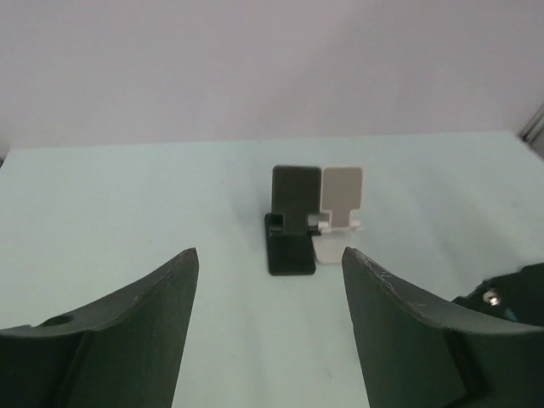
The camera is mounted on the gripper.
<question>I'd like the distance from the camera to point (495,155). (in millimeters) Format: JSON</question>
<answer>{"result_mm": 734}</answer>
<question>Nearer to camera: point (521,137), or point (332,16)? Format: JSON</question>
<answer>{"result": "point (332,16)"}</answer>
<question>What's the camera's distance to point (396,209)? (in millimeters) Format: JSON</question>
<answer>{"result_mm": 592}</answer>
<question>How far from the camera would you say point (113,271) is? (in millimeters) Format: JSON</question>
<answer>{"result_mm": 458}</answer>
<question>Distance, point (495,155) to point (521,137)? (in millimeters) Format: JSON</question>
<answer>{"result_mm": 177}</answer>
